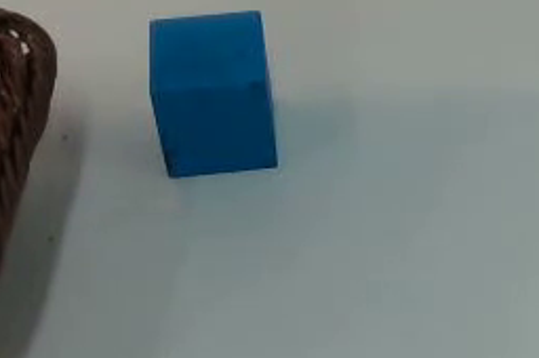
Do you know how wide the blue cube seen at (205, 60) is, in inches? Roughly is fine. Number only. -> 2
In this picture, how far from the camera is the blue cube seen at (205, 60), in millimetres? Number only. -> 546
